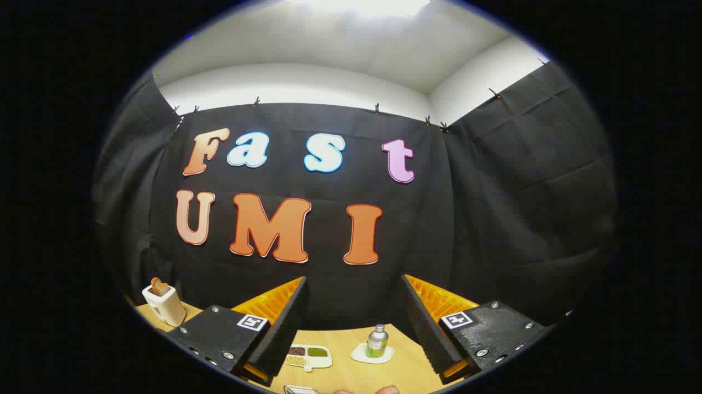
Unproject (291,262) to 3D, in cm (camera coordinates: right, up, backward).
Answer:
(-25.3, -31.3, -68.4)

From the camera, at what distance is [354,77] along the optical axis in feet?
4.808

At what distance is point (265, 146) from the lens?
2.648 ft

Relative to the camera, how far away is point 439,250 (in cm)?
82.5

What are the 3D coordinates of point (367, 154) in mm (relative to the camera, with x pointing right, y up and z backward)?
(85, 254, -904)

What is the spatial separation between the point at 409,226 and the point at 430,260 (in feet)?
0.783

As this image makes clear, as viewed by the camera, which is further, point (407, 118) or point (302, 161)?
point (407, 118)

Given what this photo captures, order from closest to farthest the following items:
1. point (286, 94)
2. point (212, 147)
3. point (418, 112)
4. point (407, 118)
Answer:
point (212, 147), point (407, 118), point (286, 94), point (418, 112)

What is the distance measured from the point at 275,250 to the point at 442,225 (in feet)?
2.688

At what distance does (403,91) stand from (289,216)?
186.3 centimetres

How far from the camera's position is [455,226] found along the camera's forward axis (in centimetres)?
86.1

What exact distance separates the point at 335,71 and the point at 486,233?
2007 millimetres

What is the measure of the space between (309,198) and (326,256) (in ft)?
0.978

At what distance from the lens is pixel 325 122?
3.033 feet

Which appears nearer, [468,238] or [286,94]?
[468,238]

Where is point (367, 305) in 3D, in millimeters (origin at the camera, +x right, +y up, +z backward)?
(76, -580, -703)

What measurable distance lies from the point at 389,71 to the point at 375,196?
1767 mm

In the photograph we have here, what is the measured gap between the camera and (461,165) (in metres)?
0.876

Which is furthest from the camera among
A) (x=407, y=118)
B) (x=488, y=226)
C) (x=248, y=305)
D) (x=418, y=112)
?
(x=418, y=112)

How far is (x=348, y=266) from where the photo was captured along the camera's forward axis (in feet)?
2.400

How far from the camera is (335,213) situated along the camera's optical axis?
2.558ft

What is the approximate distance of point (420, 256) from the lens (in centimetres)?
81.3

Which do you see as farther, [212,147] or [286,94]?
[286,94]
